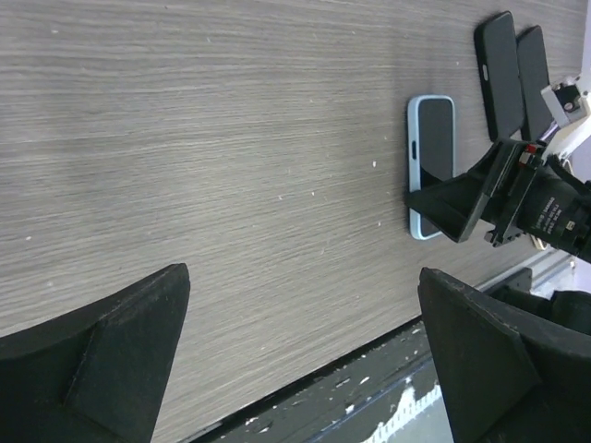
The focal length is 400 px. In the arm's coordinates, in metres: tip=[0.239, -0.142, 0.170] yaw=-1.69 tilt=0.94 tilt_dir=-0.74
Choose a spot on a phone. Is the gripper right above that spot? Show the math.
Phone: pixel (430, 108)
Where the gripper would land: (157, 221)
Gap right in the picture: about 0.289 m
Gap up in the picture: about 0.096 m
Picture right, in the arm's axes = (cos(yaw), sin(yaw)) = (cos(-1.69), sin(-1.69)) = (-0.119, -0.993)
Picture up, in the arm's axes = (-sin(yaw), cos(yaw)) = (0.993, -0.119)
Move = gap right * picture right + gap up * picture up = 0.289 * (-0.119, -0.993) + 0.096 * (0.993, -0.119) = (0.061, -0.298) m
Target = tip + move = (0.239, -0.142) + (0.061, -0.298) = (0.300, -0.440) m
Length of the move = sqrt(0.061^2 + (-0.298)^2) = 0.304 m
Lined up (within 0.02 m)? 0.304 >= 0.02, so no
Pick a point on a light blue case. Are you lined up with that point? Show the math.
Light blue case: pixel (414, 161)
Where the gripper would land: (157, 221)
Gap right in the picture: about 0.266 m
Gap up in the picture: about 0.039 m
Picture right, in the arm's axes = (cos(yaw), sin(yaw)) = (cos(-1.69), sin(-1.69)) = (-0.119, -0.993)
Picture up, in the arm's axes = (-sin(yaw), cos(yaw)) = (0.993, -0.119)
Move = gap right * picture right + gap up * picture up = 0.266 * (-0.119, -0.993) + 0.039 * (0.993, -0.119) = (0.007, -0.269) m
Target = tip + move = (0.239, -0.142) + (0.007, -0.269) = (0.246, -0.411) m
Length of the move = sqrt(0.007^2 + (-0.269)^2) = 0.269 m
Lined up (within 0.02 m)? 0.269 >= 0.02, so no
